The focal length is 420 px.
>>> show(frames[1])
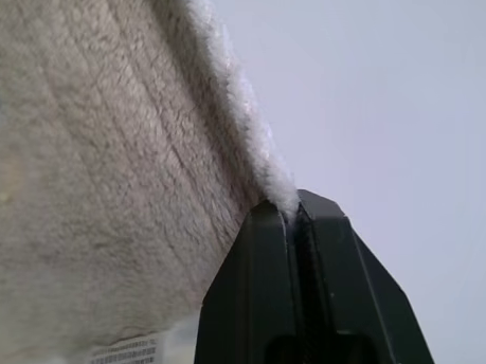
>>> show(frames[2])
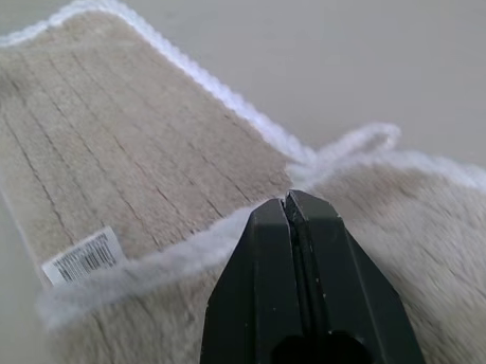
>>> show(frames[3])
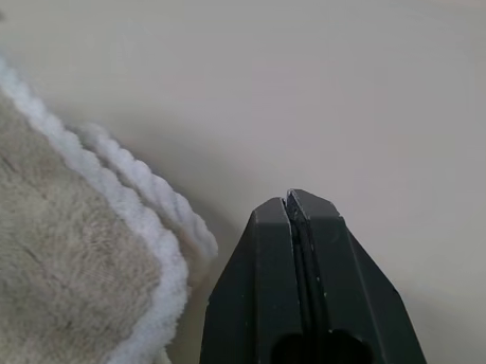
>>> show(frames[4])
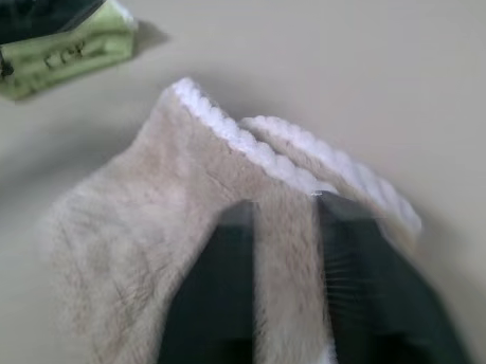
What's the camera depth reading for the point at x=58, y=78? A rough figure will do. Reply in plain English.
Somewhere near 44 centimetres.
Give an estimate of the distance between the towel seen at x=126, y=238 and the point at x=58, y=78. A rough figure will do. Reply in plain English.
31 centimetres
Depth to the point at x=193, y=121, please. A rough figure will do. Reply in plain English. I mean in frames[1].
Maybe 10 centimetres.
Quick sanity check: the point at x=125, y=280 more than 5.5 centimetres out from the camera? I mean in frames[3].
yes
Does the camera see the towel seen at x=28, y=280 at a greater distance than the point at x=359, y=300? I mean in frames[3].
yes
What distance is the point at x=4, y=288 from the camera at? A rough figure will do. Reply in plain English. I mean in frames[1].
It's roughly 12 centimetres from the lens.
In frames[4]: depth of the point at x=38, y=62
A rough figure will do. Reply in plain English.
Maybe 42 centimetres.
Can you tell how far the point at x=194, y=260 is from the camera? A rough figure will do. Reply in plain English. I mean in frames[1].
Looks like 11 centimetres.
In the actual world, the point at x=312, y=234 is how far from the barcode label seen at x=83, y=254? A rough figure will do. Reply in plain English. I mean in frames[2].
That's roughly 7 centimetres.
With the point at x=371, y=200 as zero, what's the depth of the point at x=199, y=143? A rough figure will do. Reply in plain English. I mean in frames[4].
5 centimetres more distance.
